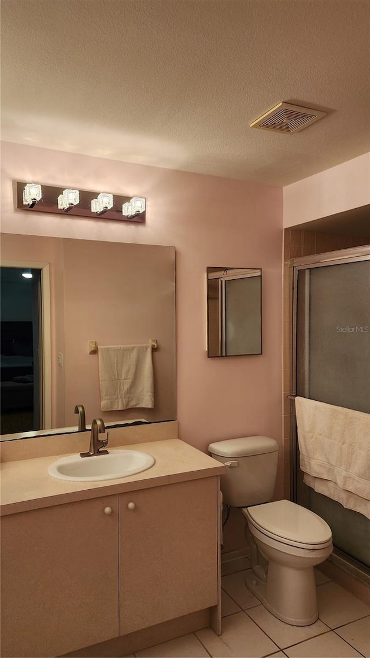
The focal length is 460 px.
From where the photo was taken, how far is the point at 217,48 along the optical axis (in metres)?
1.48

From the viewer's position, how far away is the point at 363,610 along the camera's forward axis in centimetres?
235

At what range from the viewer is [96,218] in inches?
93.3

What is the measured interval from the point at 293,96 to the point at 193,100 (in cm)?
39

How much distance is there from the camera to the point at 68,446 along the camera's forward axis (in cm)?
228

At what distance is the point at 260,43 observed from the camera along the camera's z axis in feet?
4.78

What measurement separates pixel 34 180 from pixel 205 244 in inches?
39.3

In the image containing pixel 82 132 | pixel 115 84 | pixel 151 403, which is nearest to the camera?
pixel 115 84

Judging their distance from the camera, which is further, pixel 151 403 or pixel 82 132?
pixel 151 403

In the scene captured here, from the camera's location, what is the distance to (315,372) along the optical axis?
9.12 feet

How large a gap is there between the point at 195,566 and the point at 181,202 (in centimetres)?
187

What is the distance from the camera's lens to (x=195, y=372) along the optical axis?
269 cm

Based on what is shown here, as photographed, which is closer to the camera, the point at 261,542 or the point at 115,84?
the point at 115,84

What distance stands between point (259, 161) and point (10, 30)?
1427mm

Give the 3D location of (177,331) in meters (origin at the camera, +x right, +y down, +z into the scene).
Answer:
(-0.04, 0.01, 2.62)

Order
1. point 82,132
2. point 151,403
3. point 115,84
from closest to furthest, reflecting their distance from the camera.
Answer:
point 115,84 < point 82,132 < point 151,403

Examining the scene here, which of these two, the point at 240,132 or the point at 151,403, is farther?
the point at 151,403

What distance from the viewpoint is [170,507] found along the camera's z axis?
2004mm

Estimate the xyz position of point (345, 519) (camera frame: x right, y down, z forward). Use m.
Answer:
(0.89, 1.06, 2.56)

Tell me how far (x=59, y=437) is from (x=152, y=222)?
4.05 ft

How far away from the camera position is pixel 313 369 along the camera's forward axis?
2793 millimetres

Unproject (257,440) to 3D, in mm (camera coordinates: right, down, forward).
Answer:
(426, 657, 2697)

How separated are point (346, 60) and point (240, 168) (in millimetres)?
1065
